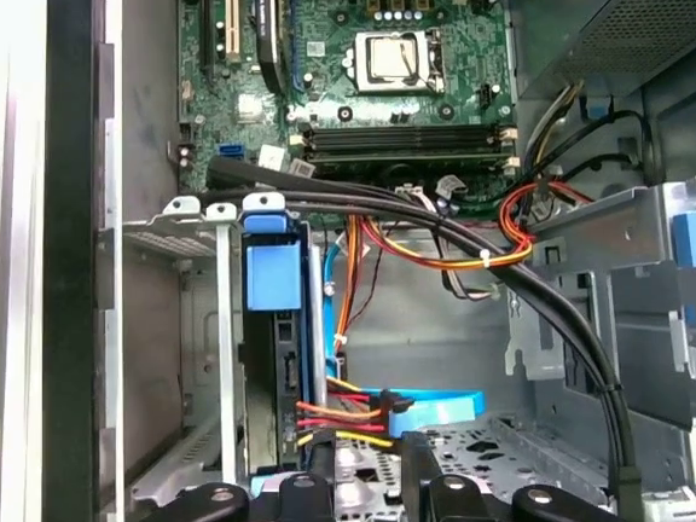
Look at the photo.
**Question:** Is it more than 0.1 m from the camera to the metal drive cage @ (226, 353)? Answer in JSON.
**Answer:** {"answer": true}

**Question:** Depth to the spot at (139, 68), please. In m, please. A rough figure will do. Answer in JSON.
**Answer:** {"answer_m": 0.28}

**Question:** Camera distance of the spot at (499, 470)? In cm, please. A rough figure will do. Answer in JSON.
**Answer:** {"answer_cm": 26}

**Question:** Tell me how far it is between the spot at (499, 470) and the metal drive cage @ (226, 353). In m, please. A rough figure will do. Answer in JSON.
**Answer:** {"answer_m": 0.16}

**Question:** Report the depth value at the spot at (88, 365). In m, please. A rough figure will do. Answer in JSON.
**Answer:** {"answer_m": 0.17}

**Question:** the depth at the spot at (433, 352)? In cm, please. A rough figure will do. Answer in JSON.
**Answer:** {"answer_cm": 35}

